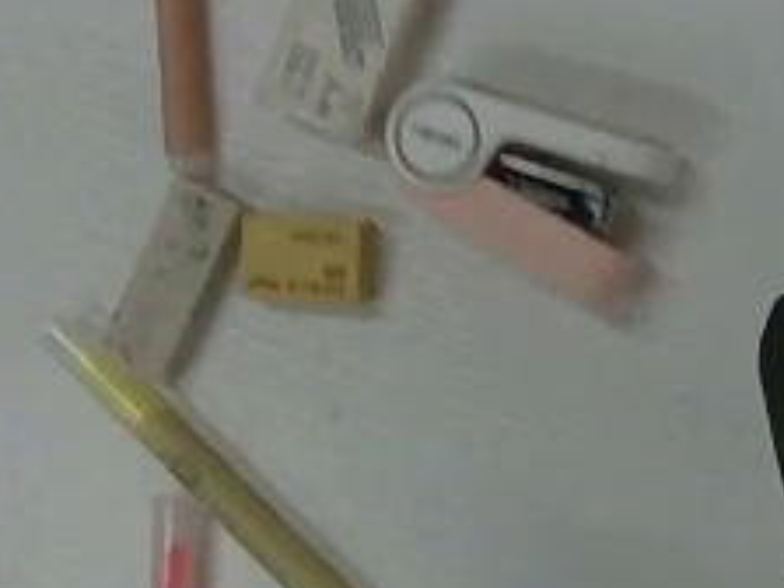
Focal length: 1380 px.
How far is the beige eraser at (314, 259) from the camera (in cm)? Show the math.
True span ≈ 3.5 cm
Edge pixels: (239, 259), (376, 259)
Apparent span = 376 − 239 = 137 px
Depth = focal length × true span ÷ apparent span = 1380 × 3.5 ÷ 137 = 35.3 cm
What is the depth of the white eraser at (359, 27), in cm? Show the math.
True span ≈ 3.2 cm
Edge pixels: (290, 1), (408, 46)
Apparent span = √((408 − 290)² + (46 − 1)²) = 126 px
Depth = focal length × true span ÷ apparent span = 1380 × 3.2 ÷ 126 = 35.0 cm
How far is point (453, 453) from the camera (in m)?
0.347
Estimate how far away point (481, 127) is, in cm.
32.0
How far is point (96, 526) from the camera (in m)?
0.380
